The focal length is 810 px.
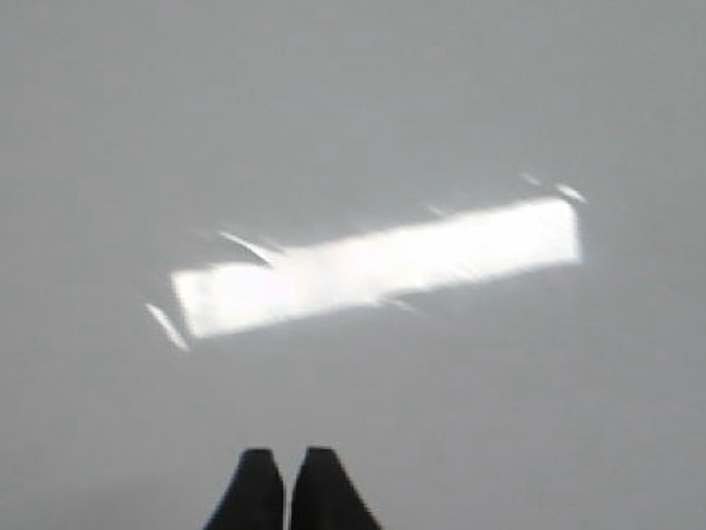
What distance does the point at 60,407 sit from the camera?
197 millimetres

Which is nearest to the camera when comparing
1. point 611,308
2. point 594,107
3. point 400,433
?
point 400,433

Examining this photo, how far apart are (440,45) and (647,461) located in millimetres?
144

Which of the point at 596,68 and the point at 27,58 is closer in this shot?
the point at 27,58

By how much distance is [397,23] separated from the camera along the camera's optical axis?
0.275m

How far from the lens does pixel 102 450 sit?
19.5cm

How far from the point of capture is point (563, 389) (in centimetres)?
22.2

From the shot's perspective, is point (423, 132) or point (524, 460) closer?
point (524, 460)

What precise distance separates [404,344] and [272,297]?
0.038 m

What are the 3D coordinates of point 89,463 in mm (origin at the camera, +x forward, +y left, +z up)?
(193, 64, -48)

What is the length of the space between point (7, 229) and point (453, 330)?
12.6 cm

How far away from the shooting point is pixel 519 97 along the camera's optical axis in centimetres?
26.8

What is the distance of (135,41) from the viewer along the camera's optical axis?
254 mm

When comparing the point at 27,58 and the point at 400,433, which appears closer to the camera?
the point at 400,433

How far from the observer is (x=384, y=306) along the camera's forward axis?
0.225 metres

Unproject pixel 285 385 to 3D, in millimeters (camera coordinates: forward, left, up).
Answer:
(210, 18, -32)

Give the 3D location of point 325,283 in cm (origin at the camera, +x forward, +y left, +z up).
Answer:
(22.6, 0.8, -0.5)

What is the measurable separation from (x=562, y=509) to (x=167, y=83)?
0.543 feet

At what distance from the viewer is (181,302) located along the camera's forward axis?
0.216 metres

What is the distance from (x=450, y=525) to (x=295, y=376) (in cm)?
5.3

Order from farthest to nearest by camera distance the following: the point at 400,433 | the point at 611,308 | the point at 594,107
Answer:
the point at 594,107 → the point at 611,308 → the point at 400,433

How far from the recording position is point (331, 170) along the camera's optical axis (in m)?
0.244

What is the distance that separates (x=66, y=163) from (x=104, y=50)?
44mm
